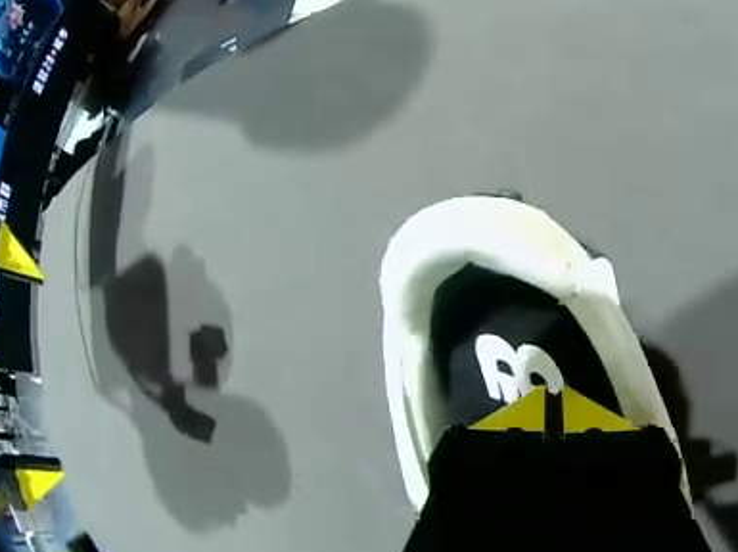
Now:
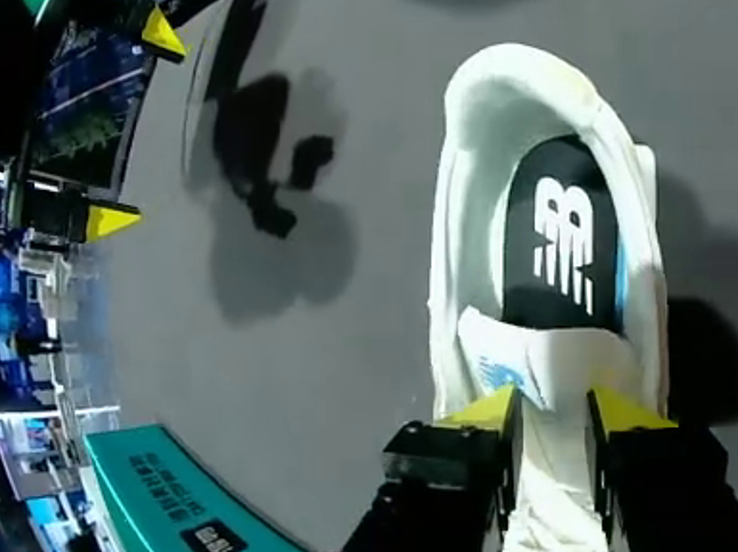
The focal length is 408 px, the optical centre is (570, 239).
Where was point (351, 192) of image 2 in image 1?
[257, 384]
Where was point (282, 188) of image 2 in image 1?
[190, 388]
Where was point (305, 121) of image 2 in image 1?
[190, 310]
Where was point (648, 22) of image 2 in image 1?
[518, 117]
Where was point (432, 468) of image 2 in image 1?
on the gripper
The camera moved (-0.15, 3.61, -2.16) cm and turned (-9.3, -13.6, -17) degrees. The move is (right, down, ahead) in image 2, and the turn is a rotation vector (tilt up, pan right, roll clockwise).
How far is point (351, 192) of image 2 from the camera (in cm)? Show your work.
Same point in image 1: (257, 384)
Lens distortion: too large to triangulate
Depth by eye ≈ 25.4 cm
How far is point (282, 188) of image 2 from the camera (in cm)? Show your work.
Same point in image 1: (190, 388)
Lens distortion: too large to triangulate
Depth by eye ≈ 26.9 cm
